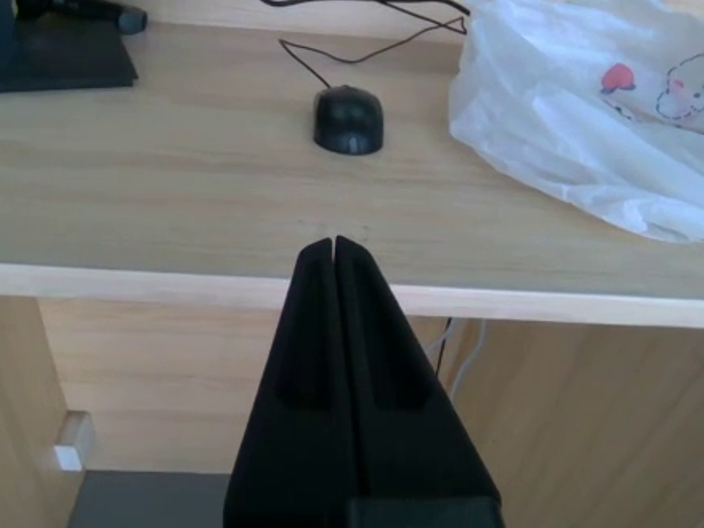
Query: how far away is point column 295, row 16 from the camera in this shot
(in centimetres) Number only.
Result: 63.0
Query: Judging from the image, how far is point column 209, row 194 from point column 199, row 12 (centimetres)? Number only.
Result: 42.9
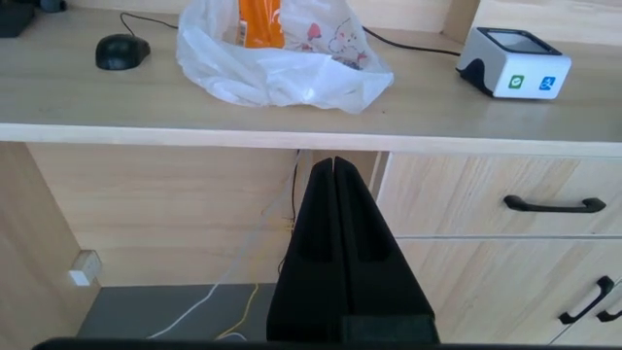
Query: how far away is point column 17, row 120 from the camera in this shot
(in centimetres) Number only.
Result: 26.4
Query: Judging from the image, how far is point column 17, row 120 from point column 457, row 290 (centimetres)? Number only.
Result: 53.8
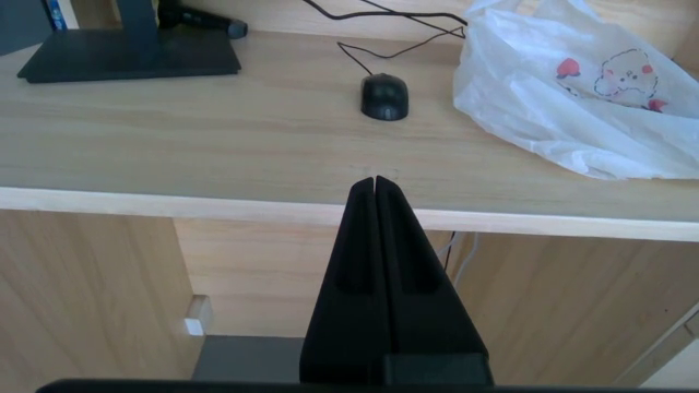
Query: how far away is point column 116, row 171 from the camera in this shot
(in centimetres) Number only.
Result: 25.1
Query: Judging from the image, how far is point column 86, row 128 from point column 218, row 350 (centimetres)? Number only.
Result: 99.6
